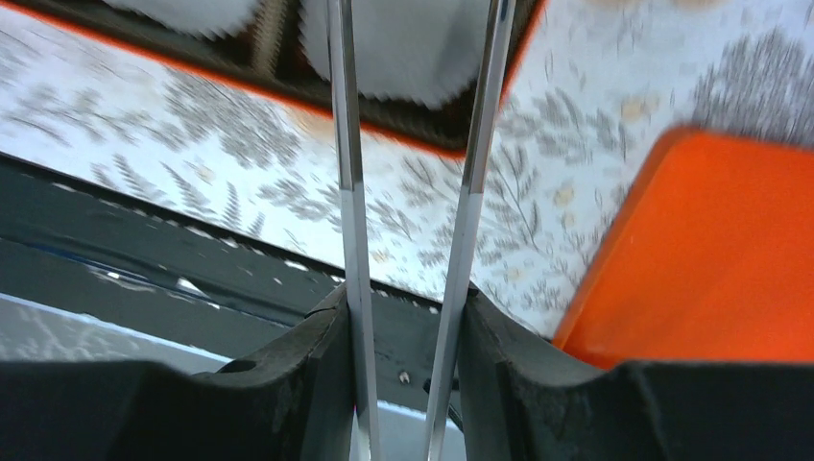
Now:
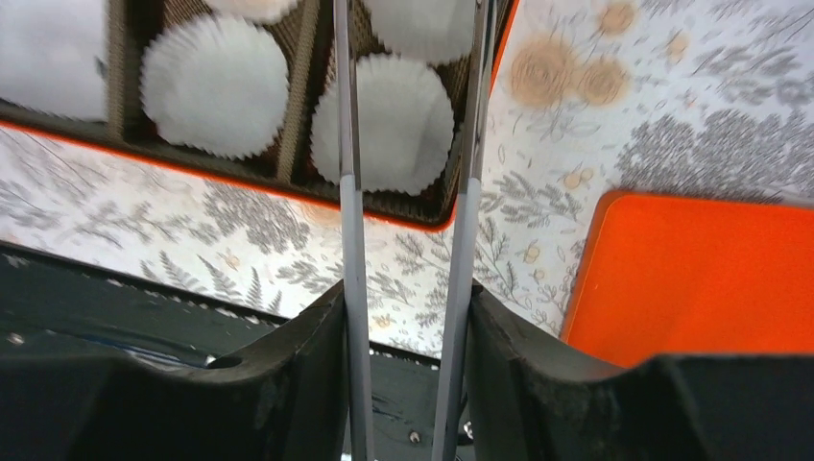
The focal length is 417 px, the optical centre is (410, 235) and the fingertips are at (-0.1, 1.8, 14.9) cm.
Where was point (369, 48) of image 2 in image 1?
out of view
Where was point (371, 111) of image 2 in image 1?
out of view
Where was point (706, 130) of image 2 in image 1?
out of view
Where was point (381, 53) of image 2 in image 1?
out of view
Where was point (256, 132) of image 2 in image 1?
[227, 1]
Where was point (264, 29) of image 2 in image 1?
out of view
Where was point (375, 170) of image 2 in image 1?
[385, 71]
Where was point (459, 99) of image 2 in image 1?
out of view
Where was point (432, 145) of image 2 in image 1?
[462, 41]
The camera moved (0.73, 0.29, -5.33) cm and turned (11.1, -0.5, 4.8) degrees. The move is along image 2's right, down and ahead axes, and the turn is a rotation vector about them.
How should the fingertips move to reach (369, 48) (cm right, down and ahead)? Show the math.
Same point in image 1: out of view, so can't triangulate
Depth ≈ 25.1 cm
Right of the camera = (x − centre x) × depth / focal length = (369 − 410) × 25.1 / 417 = -2.5 cm
Down from the camera = (y − centre y) × depth / focal length = (48 − 235) × 25.1 / 417 = -11.3 cm
Offset = (right, down, depth) − fingertips = (-2.5, -11.3, 25.1) − (-0.1, 1.8, 14.9) = (-2.4, -13.1, 10.2) cm
Between the fingers? no
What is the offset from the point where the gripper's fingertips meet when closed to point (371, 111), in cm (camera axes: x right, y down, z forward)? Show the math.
Same point in image 1: out of view, so can't triangulate
Depth ≈ 27.1 cm
Right of the camera = (x − centre x) × depth / focal length = (371 − 410) × 27.1 / 417 = -2.5 cm
Down from the camera = (y − centre y) × depth / focal length = (111 − 235) × 27.1 / 417 = -8.1 cm
Offset = (right, down, depth) − fingertips = (-2.5, -8.1, 27.1) − (-0.1, 1.8, 14.9) = (-2.4, -9.9, 12.2) cm
Between the fingers? no
